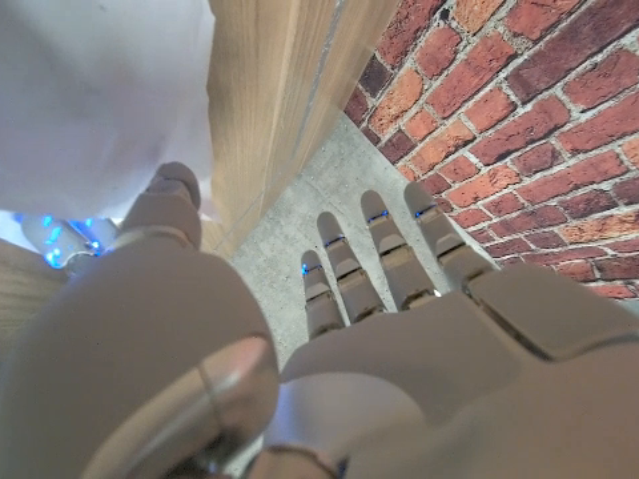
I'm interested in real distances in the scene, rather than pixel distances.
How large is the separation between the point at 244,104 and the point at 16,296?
0.17 m

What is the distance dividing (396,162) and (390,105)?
0.17 metres

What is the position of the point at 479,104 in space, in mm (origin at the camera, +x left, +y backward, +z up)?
(-309, -552, 237)

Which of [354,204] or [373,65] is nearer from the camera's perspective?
[373,65]

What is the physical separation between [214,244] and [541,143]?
2.001 ft

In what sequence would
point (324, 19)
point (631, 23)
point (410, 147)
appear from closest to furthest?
point (324, 19), point (631, 23), point (410, 147)

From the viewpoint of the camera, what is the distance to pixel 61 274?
0.576ft

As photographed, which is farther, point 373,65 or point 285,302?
point 285,302

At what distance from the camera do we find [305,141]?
1.957 feet

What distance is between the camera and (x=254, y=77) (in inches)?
8.82

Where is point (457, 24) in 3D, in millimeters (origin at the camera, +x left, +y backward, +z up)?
(-228, -480, 324)

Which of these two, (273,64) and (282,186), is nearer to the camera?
(273,64)

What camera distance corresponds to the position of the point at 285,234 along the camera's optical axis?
825mm

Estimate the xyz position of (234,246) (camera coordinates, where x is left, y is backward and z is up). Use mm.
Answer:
(187, -683, -16)

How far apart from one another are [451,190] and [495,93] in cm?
29.0

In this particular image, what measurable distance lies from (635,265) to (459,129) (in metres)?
0.48

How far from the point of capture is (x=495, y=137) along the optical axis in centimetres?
58.1

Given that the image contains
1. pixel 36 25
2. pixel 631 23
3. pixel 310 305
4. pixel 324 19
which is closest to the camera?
pixel 36 25

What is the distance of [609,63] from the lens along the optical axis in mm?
390

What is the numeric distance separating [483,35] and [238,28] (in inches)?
18.39

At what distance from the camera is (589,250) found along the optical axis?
0.66 meters

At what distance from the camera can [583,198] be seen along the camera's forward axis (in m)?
0.56

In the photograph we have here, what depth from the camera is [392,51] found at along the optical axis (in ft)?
1.94
